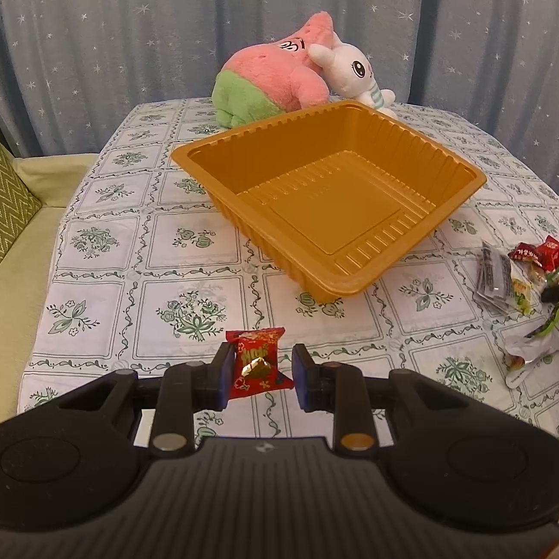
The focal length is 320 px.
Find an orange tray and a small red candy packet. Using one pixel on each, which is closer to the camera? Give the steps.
Orange tray: at (336, 189), depth ≈ 35.0 cm
Small red candy packet: at (256, 373), depth ≈ 14.3 cm
Comparison: 14.3 < 35.0
Closer: small red candy packet
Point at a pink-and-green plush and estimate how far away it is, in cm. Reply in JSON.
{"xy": [273, 78], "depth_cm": 37.7}
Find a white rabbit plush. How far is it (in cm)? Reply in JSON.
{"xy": [348, 72], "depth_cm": 40.7}
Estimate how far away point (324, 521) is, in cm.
3.9
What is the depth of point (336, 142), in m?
0.392
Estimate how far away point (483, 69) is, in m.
0.578
